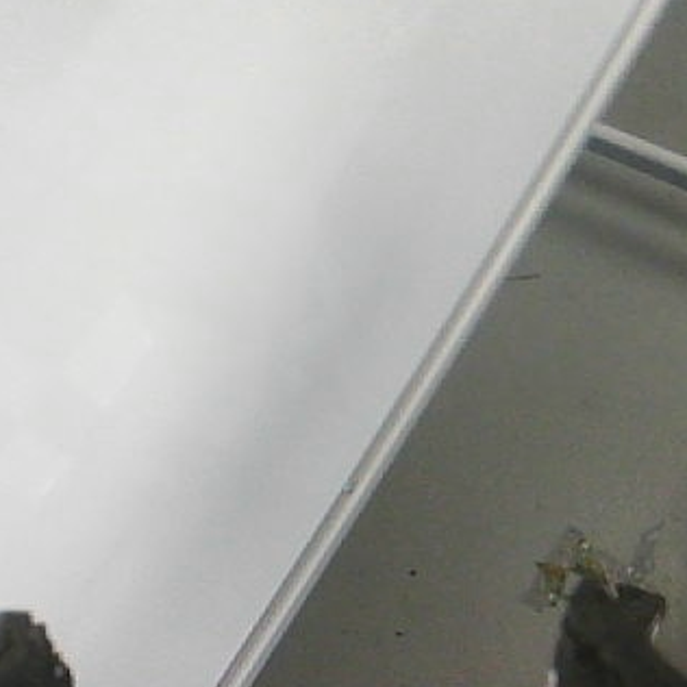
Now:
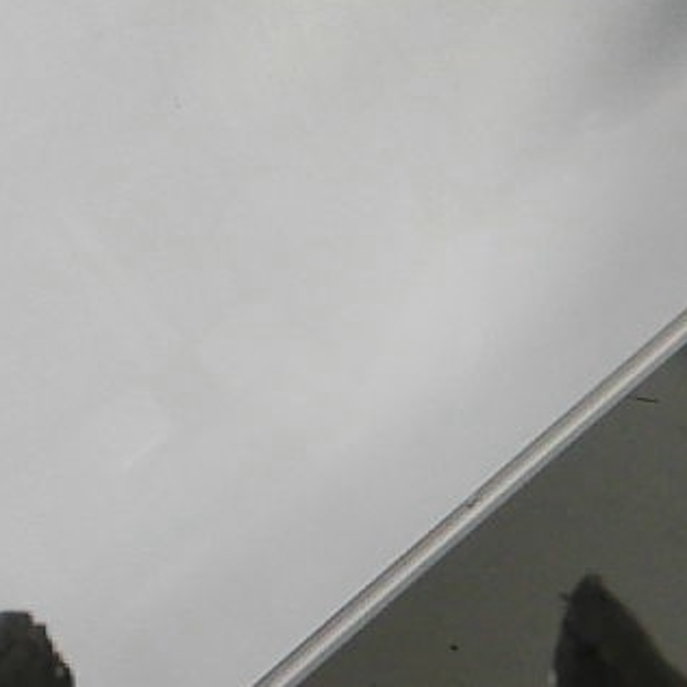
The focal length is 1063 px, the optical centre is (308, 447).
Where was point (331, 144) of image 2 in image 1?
[74, 199]
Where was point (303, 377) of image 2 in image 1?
[129, 435]
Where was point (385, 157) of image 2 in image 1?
[138, 191]
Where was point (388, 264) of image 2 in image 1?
[179, 294]
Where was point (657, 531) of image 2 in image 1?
[572, 403]
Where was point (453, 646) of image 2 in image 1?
[411, 574]
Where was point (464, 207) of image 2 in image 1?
[240, 211]
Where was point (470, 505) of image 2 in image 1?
[349, 491]
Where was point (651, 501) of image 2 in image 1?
[558, 375]
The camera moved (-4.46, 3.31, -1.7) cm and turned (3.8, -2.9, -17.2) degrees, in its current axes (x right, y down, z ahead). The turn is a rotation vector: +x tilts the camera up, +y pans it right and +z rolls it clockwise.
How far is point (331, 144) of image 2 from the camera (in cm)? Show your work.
In image 1: (74, 199)
Lens distortion: small
With the camera's turn undone = (74, 199) rotated by (-3.8, 2.9, 17.2) degrees = (203, 224)
Parallax in x = 203 − 331 = -128 px
Pixels from centre = 203 − 308 = -105 px
Depth = (focal length × move right − pixels from centre × move ahead) / parallax = (1063 × (-4.46) − (-105) × (-1.7)) / (-128) = (-4740.98 − 178.5) / (-128) = -4919.48 / (-128) = 38.4 cm
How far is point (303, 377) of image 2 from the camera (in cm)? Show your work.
In image 1: (129, 435)
Lens distortion: small
With the camera's turn undone = (129, 435) rotated by (-3.8, 2.9, 17.2) degrees = (184, 460)
Parallax in x = 184 − 303 = -119 px
Pixels from centre = 184 − 308 = -124 px
Depth = (focal length × move right − pixels from centre × move ahead) / parallax = (1063 × (-4.46) − (-124) × (-1.7)) / (-119) = (-4740.98 − 210.8) / (-119) = -4951.78 / (-119) = 41.6 cm
